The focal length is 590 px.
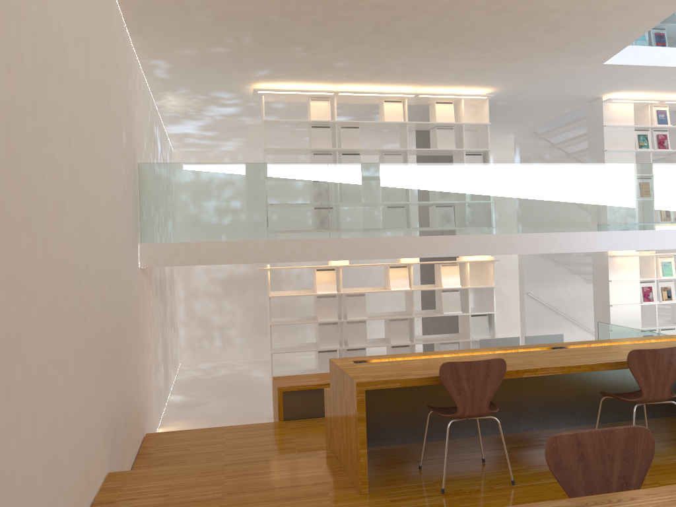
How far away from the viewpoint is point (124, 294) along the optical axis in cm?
450

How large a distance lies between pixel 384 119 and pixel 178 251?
317 centimetres

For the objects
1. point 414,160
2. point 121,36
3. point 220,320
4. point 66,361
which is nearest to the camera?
point 66,361

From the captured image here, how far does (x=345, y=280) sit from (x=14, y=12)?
9.35 metres

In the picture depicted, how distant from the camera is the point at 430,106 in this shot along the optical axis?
7.58 metres

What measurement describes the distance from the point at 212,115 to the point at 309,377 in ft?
13.4

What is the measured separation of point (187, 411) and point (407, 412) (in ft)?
13.7

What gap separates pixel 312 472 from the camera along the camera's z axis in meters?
3.48

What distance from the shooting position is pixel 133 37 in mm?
5271

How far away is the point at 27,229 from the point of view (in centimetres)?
222

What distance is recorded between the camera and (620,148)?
7.84 m

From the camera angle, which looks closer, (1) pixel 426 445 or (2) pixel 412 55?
(1) pixel 426 445

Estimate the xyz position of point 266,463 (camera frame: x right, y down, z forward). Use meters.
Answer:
(-0.45, 1.31, 3.66)

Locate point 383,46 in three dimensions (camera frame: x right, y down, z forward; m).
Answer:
(0.44, -2.02, 5.72)

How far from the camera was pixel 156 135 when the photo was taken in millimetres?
7569

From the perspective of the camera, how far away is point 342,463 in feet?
11.7

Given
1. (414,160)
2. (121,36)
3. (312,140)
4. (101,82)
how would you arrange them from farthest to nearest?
(414,160)
(312,140)
(121,36)
(101,82)

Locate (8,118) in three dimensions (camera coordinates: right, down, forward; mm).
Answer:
(-1154, -473, 2053)

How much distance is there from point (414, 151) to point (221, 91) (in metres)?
2.46

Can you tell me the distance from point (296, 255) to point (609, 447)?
409 cm

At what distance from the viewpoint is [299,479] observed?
3.38 m

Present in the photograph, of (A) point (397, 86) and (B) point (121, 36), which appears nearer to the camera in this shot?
(B) point (121, 36)

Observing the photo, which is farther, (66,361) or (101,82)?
(101,82)
